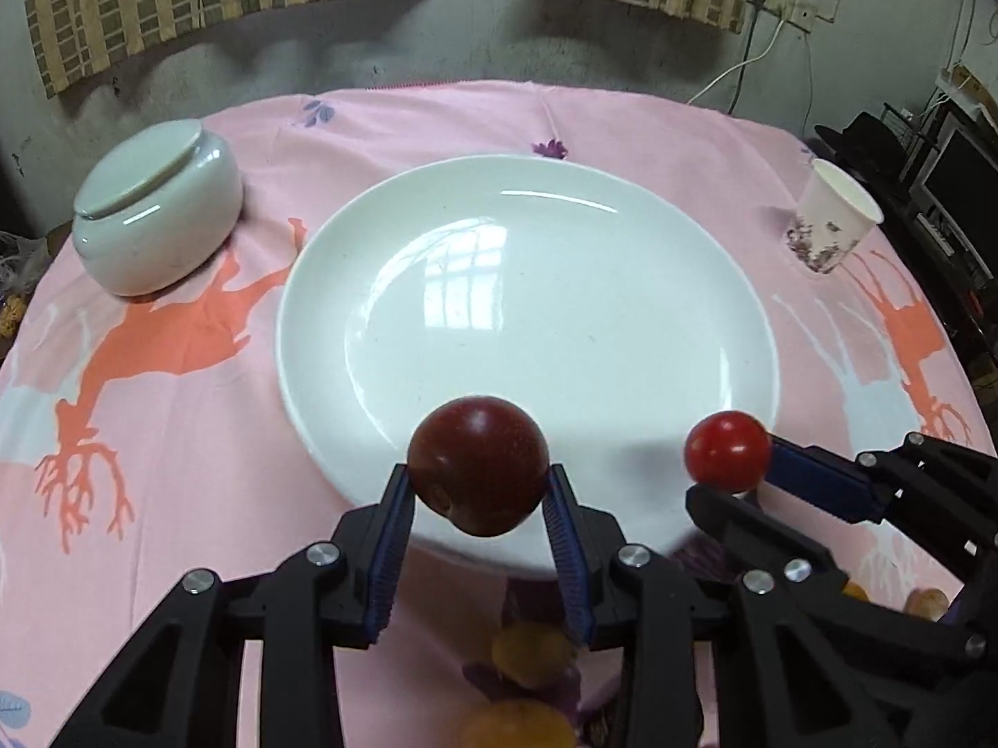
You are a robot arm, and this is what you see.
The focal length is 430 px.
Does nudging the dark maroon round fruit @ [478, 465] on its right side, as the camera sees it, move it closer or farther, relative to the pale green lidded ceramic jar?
Closer
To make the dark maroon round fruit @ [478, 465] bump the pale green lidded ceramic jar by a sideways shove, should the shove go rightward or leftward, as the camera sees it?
Leftward
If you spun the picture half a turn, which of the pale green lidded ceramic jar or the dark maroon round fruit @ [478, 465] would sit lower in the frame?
The pale green lidded ceramic jar
